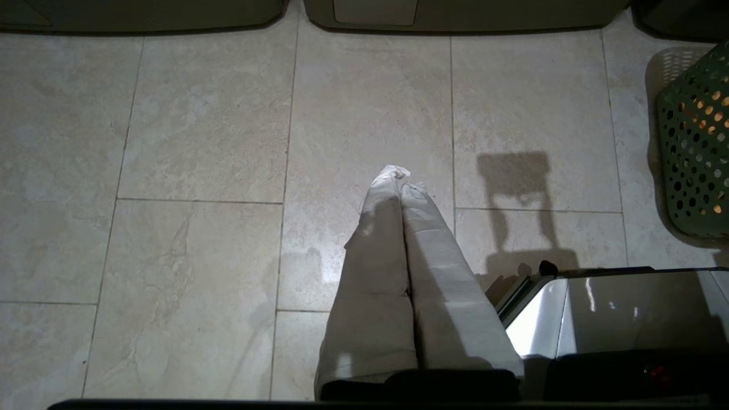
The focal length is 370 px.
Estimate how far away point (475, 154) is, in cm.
80.1
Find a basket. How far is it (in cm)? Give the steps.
Location: (695, 142)
Opposite edges: (692, 64), (692, 235)
Size in the image = 235 - 64 = 171 px
Real size ~ 33.1 cm
Depth = focal length * real size / size in the image = 370 * 33.1 / 171 = 71.6 cm
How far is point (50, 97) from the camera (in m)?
0.840
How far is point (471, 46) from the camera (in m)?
0.854
